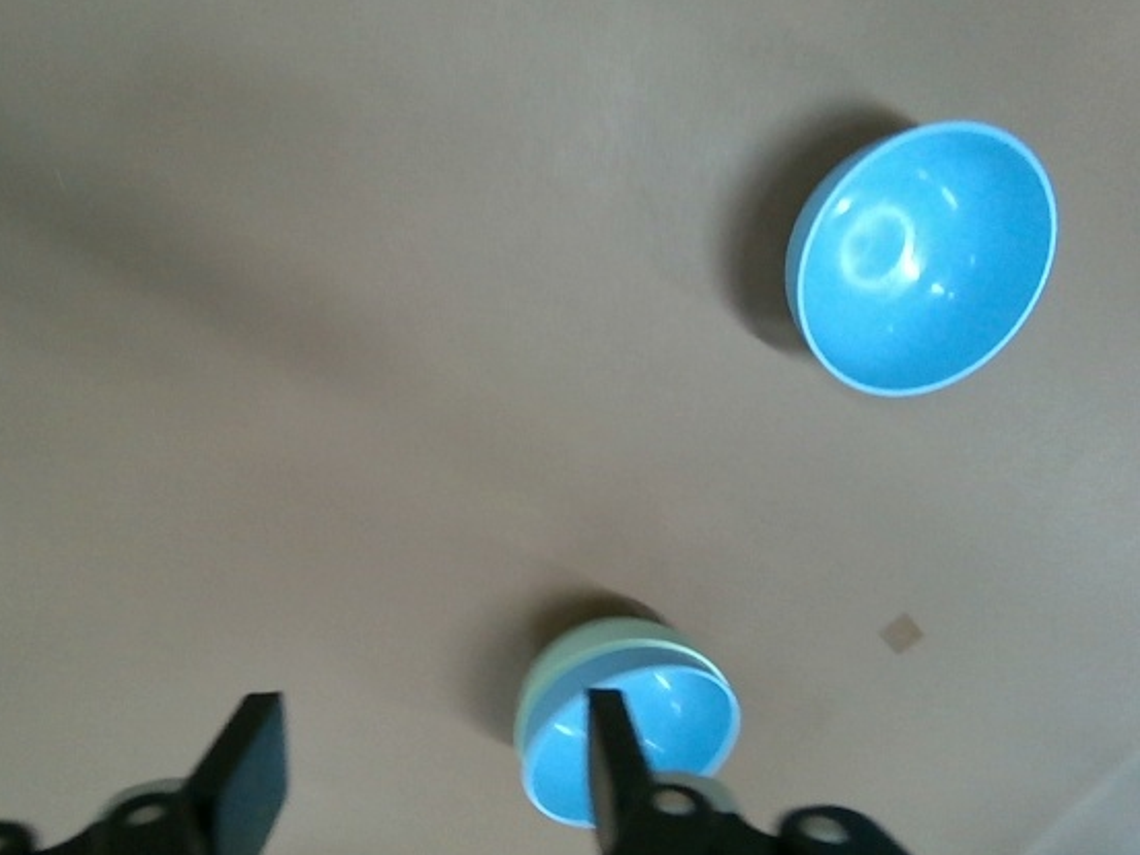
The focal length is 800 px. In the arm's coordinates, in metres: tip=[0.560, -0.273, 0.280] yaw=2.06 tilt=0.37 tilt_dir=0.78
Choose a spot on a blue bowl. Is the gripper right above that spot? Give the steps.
Blue bowl: pixel (922, 242)
Where the gripper would land: (403, 314)
Offset right in the image ≈ 0.277 m
Offset up in the image ≈ 0.029 m
Image right, in the arm's axes = (cos(yaw), sin(yaw)) = (cos(2.06), sin(2.06)) = (-0.470, 0.883)
Image up, in the arm's axes = (-sin(yaw), cos(yaw)) = (-0.883, -0.470)
Move = offset right · image right + offset up · image up = 0.277 · (-0.470, 0.883) + 0.029 · (-0.883, -0.470) = (-0.156, 0.231) m
Target = tip + move = (0.560, -0.273) + (-0.156, 0.231) = (0.404, -0.042) m
Length of the move = √((-0.156)² + 0.231²) = 0.279 m
Lined up (within 0.02 m)? 0.279 ≥ 0.02, so no
